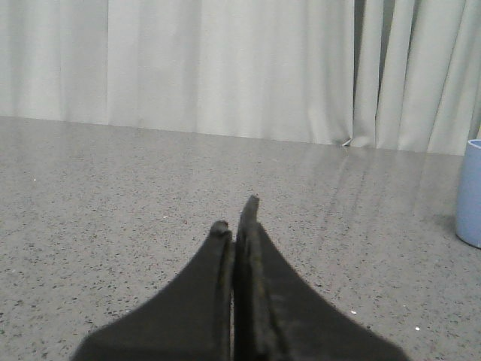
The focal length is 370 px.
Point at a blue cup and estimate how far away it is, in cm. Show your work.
Pixel: (468, 212)
Edges: (468, 141), (468, 243)
Apparent span = 243 - 141 = 102 px
Physical span ≈ 10.9 cm
Distance = focal length × physical span / apparent span = 370 × 10.9 / 102 = 39.5 cm
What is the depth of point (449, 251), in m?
0.380
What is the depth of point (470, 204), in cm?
38.8
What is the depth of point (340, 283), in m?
0.305
